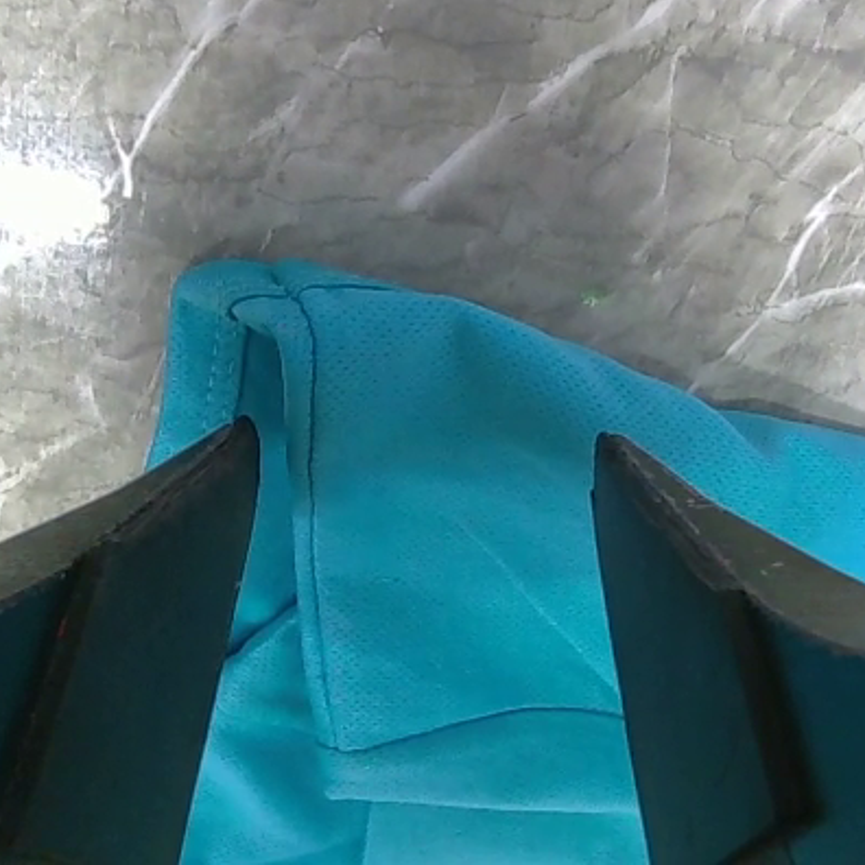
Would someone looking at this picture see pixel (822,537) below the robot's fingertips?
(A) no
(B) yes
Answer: (B) yes
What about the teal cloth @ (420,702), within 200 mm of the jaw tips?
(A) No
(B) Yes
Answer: (B) Yes
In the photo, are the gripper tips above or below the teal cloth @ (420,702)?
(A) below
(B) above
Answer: (B) above
